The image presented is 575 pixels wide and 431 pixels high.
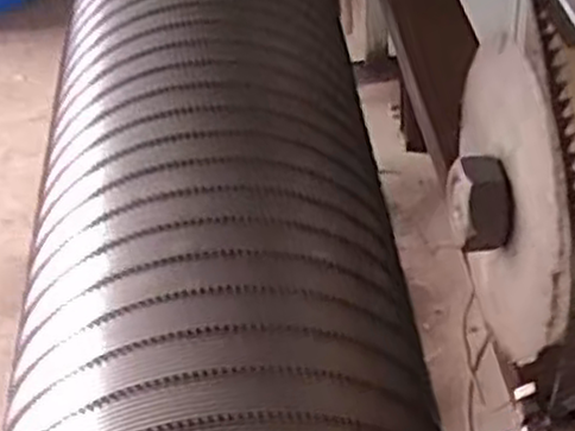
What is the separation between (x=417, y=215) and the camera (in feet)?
5.715

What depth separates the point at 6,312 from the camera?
5.462 ft

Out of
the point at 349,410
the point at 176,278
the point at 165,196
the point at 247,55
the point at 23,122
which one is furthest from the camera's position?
the point at 23,122

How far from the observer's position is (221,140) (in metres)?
0.527

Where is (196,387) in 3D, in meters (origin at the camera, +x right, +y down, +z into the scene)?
(-0.040, 0.076, 0.392)

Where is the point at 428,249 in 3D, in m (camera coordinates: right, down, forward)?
(0.271, 0.066, 1.680)

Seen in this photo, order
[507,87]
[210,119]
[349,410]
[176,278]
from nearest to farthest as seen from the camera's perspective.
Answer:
[507,87]
[349,410]
[176,278]
[210,119]

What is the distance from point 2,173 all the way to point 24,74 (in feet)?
1.266

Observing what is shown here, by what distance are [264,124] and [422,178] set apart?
4.309 ft

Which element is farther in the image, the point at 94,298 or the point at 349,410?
the point at 94,298

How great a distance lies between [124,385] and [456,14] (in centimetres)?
143.7

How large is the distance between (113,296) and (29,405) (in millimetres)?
65

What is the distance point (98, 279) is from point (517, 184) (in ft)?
0.955

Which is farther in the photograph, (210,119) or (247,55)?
(247,55)

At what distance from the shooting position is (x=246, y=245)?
46.3 centimetres

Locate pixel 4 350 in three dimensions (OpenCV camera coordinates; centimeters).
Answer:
(-50.4, 24.2, 160.8)

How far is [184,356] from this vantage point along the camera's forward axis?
1.329 feet

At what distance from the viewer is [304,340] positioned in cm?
42.0

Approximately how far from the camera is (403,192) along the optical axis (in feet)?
5.977

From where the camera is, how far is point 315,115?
582 millimetres

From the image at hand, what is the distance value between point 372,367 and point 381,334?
0.111 ft

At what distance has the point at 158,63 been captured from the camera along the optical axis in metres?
0.587
